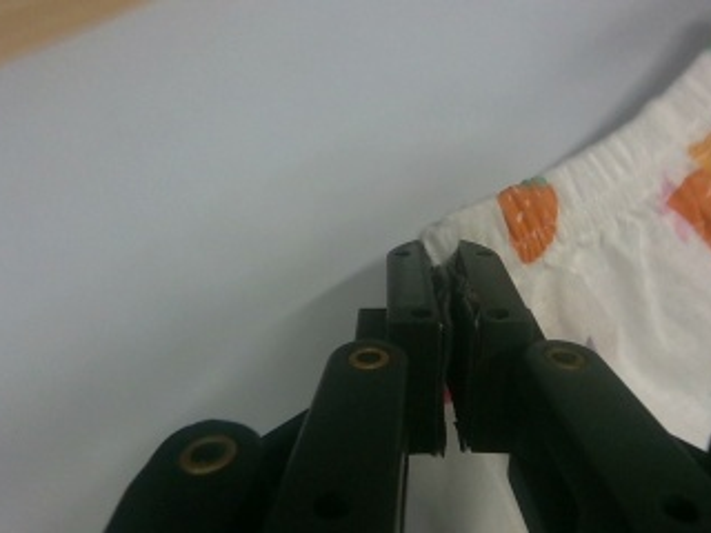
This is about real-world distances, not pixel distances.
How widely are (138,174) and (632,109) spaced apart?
17.2 cm

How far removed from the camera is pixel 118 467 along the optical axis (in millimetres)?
127

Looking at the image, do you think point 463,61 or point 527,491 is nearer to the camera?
point 527,491

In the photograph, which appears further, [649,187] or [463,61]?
[463,61]

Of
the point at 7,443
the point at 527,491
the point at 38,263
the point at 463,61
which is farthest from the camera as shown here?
the point at 463,61

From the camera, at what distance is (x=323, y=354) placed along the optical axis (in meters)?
0.135

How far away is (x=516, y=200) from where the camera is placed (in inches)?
5.31

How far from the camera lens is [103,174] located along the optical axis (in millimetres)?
168

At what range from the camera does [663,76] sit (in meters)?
0.168

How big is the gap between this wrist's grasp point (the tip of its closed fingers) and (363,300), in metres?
0.033

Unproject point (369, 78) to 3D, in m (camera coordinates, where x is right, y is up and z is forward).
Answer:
(0.006, 0.069, 0.178)

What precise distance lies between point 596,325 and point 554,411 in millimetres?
81

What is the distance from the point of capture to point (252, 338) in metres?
0.139

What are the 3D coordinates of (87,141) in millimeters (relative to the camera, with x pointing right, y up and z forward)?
(-93, 44, 175)

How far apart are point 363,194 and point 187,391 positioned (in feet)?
0.255

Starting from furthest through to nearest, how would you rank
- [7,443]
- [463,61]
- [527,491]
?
[463,61] > [7,443] > [527,491]

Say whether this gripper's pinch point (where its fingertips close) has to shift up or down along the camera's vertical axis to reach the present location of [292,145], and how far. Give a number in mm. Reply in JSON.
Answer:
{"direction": "up", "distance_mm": 49}

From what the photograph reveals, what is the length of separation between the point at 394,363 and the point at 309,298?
73 mm

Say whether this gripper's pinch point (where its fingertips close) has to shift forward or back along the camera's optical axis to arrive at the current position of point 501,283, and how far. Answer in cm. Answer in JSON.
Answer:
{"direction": "back", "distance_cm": 2.1}

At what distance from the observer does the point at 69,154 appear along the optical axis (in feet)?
0.567

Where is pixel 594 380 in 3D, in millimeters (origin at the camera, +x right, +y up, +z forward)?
(34, -16, 66)

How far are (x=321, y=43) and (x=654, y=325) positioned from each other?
0.502 feet

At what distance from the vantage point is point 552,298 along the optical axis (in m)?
0.134

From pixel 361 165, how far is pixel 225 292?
0.060 metres

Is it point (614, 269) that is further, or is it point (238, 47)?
point (238, 47)

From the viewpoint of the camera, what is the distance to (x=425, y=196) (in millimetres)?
154

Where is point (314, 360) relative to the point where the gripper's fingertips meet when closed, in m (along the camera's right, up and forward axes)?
(-0.030, -0.018, 0.022)
